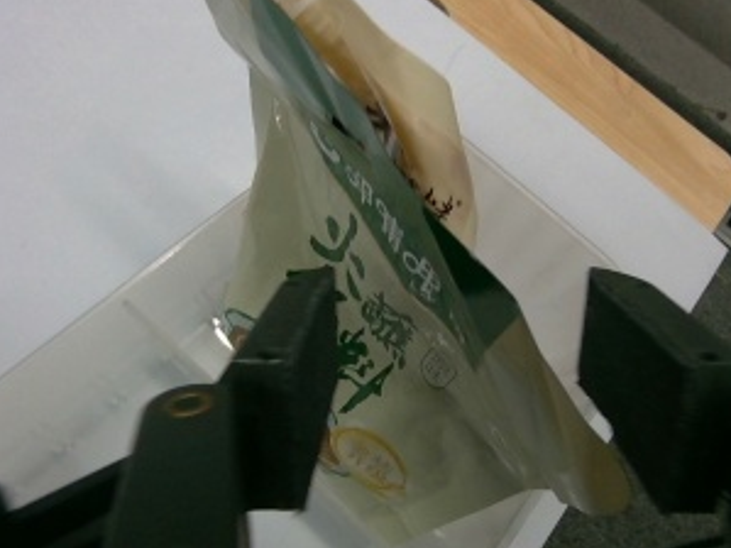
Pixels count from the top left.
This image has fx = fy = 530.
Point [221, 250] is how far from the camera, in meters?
0.232 meters.

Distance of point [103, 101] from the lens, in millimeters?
283 millimeters.

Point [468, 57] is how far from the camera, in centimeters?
32.9 centimeters.

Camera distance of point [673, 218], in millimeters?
302 millimeters.

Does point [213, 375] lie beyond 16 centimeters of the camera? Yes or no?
Yes.

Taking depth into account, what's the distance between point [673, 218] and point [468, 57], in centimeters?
16.0 centimeters.

